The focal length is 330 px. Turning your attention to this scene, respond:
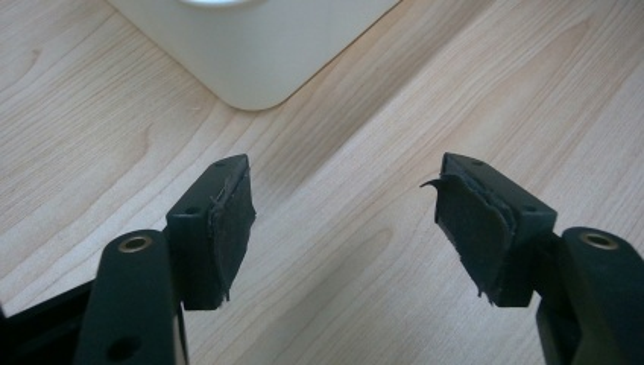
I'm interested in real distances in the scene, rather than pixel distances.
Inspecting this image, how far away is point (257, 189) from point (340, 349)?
82mm

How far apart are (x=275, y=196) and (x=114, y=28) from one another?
6.21 inches

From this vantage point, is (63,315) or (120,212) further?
(120,212)

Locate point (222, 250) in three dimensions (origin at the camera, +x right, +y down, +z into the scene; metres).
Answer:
(-0.024, 0.016, 0.079)

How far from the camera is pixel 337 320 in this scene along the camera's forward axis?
14.2 centimetres

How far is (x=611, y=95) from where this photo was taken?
0.186m

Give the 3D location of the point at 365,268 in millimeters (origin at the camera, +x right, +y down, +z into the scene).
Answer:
(20, 39, 150)

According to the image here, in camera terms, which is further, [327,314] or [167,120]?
[167,120]

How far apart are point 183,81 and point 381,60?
118 mm

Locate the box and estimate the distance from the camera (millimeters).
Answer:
(260,52), 137 millimeters

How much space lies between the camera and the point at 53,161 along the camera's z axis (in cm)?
17.2

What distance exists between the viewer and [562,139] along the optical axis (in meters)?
0.175

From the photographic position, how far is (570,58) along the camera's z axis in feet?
0.644

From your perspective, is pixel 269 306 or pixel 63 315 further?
pixel 269 306

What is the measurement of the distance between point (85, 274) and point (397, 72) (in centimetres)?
19.1

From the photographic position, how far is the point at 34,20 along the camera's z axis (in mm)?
210

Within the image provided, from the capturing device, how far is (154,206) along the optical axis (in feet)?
0.532

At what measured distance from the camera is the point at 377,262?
15.1 centimetres
